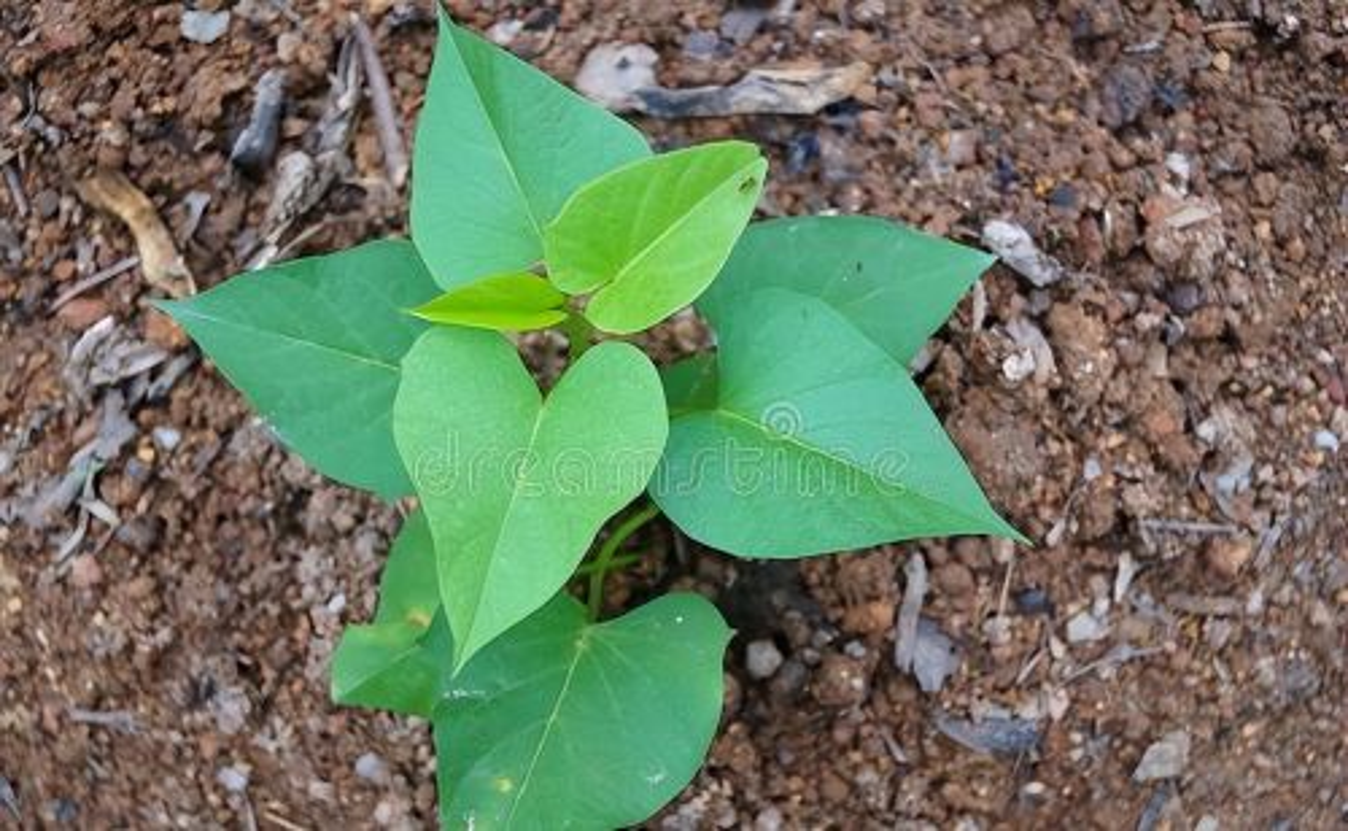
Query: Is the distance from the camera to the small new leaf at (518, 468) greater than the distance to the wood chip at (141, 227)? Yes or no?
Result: no
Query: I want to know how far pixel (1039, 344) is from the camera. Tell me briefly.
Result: 56.2 centimeters from the camera.
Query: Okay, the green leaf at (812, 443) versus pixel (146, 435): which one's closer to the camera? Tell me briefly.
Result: The green leaf at (812, 443) is the nearer one.
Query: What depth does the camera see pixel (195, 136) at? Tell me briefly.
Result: Approximately 59.3 centimeters.
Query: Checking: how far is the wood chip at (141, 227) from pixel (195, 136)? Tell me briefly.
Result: Estimated: 2.8 centimeters.
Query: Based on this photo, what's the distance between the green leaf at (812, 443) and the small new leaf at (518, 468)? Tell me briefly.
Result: Best guess: 6.1 centimeters.
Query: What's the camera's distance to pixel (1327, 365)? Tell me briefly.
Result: That's 58.8 centimeters.
